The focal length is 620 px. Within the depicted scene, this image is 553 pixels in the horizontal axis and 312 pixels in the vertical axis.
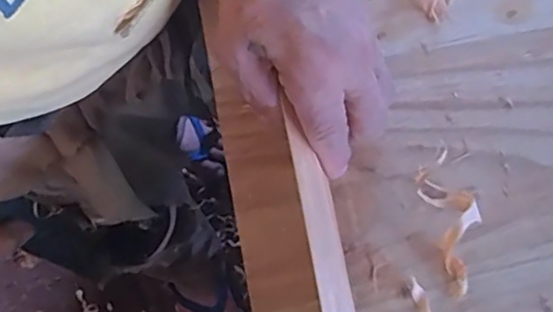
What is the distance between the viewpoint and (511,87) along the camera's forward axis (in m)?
0.409

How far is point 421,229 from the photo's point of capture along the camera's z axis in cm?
39.3

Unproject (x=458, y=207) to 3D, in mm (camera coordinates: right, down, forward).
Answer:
(114, 32, 394)

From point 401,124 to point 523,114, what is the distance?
3.16 inches

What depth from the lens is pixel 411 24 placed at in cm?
41.7

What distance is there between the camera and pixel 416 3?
416mm

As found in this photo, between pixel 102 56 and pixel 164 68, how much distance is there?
0.149 metres

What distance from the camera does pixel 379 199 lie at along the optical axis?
1.303 ft

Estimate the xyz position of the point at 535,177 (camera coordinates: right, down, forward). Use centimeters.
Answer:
(16.5, 1.2, 39.8)

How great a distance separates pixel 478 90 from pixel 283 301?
18.6cm

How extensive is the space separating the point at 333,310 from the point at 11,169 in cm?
26.6

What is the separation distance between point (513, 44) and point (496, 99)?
0.041 metres

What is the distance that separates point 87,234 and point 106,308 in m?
0.636

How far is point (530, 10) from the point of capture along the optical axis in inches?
16.37

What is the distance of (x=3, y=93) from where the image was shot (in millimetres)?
307

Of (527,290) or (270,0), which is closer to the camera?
(270,0)

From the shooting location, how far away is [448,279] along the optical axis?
15.24 inches

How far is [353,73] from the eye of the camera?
0.331 meters

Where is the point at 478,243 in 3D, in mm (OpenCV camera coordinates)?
(126, 53, 392)
